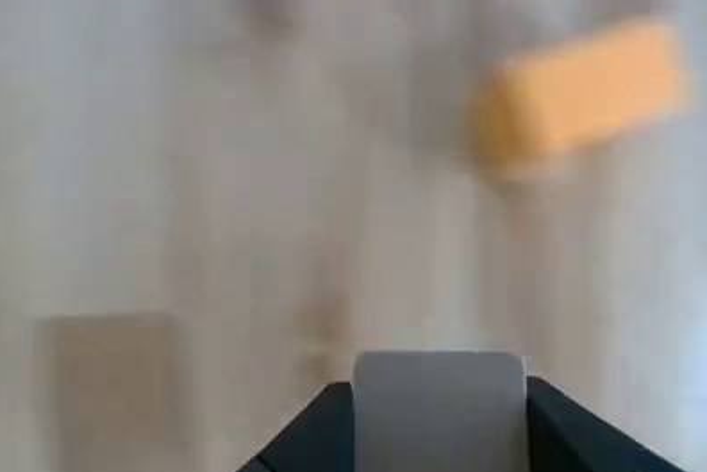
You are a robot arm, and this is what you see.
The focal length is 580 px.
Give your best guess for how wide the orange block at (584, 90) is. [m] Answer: 0.031 meters
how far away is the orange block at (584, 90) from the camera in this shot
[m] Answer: 0.183 meters
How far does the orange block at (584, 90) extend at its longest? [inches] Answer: 2.8 inches
